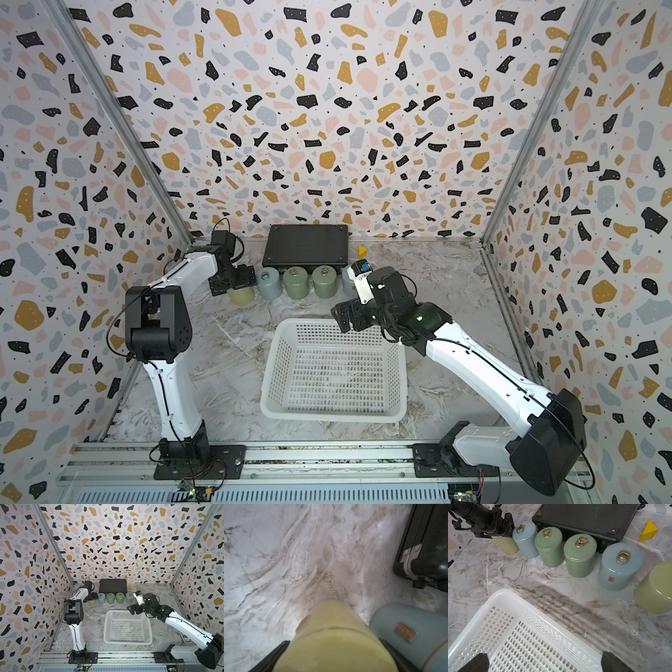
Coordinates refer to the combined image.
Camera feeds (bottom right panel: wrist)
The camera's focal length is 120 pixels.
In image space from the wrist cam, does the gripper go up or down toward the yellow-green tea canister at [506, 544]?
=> Up, in the camera frame.
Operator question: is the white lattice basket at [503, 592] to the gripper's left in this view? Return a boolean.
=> true
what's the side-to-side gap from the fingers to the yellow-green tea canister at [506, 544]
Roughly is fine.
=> 0.14 metres to the left or so.
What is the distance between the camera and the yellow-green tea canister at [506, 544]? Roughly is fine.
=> The camera is 0.42 metres from the yellow-green tea canister at [506, 544].
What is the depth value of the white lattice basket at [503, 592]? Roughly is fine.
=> That's 0.28 metres.
